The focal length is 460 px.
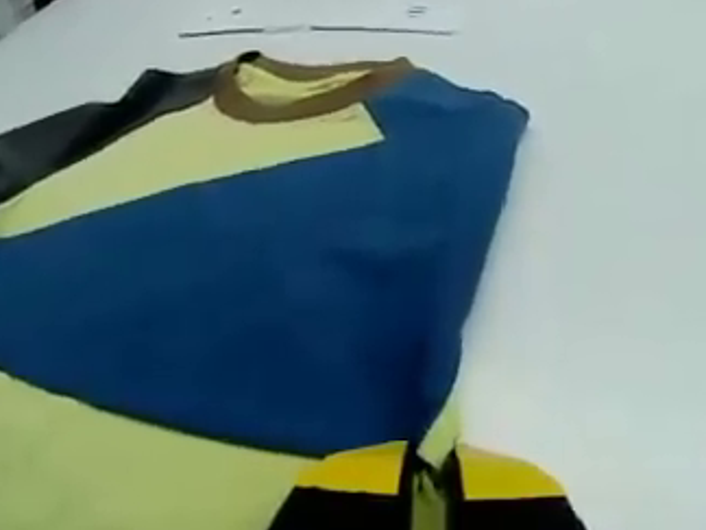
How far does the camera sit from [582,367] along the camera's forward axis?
129 millimetres

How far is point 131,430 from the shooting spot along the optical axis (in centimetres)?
14.0

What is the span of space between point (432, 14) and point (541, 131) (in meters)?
0.179

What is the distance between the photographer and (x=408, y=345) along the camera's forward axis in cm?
13.7

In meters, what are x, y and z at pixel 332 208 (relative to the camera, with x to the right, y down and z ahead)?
(-0.008, -0.022, 0.179)

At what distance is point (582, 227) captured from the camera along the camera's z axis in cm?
16.2

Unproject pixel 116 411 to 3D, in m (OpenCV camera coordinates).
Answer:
(-0.088, 0.053, 0.146)

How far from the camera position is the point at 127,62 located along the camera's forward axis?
416 mm

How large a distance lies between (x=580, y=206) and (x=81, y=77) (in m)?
0.528

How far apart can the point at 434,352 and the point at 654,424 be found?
0.072m

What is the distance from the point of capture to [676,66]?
0.222m

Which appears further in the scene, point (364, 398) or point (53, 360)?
point (53, 360)

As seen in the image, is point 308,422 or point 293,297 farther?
point 293,297

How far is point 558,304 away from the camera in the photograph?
0.145 m

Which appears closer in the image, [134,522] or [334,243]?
[134,522]

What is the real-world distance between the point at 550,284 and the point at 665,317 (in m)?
0.044

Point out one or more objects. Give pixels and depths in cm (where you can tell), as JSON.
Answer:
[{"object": "dark sleeve", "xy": [29, 149]}, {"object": "blue sleeve", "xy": [258, 262], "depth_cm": 17.0}, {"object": "yellow garment", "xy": [72, 437], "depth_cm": 14.4}]

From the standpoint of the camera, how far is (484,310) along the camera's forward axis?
0.150 meters
